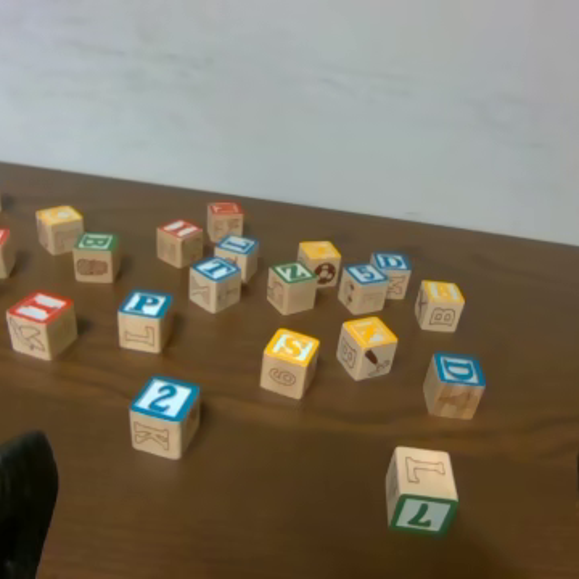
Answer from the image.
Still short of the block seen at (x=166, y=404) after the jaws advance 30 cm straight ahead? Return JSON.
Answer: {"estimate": false}
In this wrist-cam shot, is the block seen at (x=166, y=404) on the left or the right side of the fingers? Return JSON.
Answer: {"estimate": "left"}
